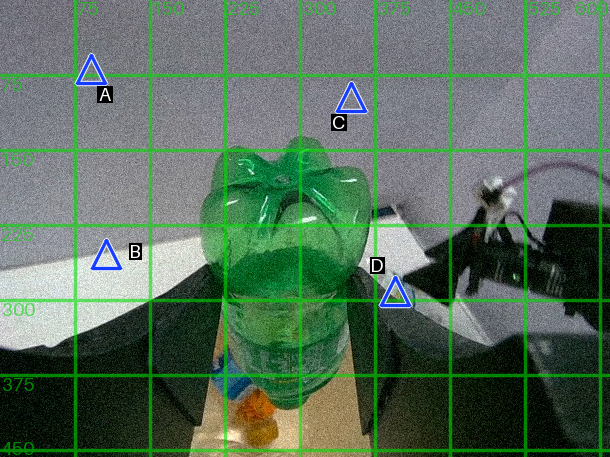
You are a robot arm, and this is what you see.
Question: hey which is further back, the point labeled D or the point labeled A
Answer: point labeled D

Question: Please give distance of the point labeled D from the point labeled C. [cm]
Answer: 31.6

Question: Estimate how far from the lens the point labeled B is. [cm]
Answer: 56.6

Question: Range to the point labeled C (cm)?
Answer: 52.3

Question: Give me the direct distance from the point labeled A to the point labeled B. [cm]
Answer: 30.5

